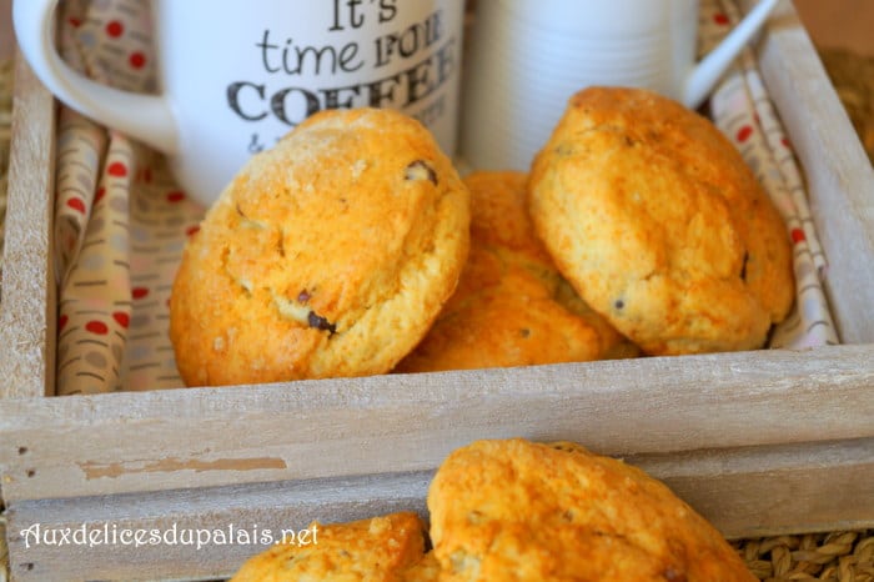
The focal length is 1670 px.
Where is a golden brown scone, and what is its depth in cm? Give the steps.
Location: (322, 254)
Edges: (180, 371), (445, 156)
Size in the image = √((445 - 180)² + (371 - 156)²) = 341 px
Real size ≈ 7.7 cm
Depth = focal length × real size / size in the image = 1670 × 7.7 / 341 = 37.7 cm
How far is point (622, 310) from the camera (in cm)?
38.2
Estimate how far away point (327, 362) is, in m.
0.371
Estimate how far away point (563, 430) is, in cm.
36.3
